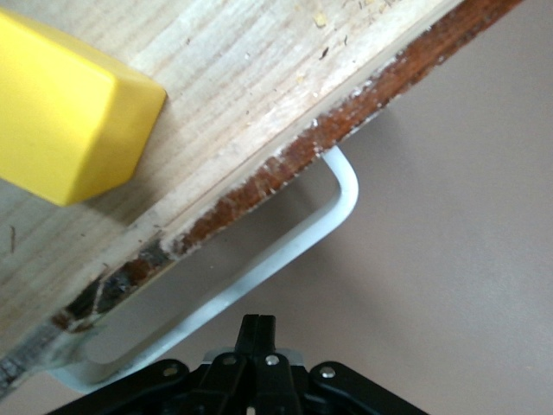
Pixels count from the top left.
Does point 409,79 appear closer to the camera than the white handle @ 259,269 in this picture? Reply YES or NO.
YES

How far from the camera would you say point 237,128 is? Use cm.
15.5cm

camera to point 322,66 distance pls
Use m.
0.143m

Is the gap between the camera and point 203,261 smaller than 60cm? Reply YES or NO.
YES

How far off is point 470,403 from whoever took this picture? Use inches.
12.7in

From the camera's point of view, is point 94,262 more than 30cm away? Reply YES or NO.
NO

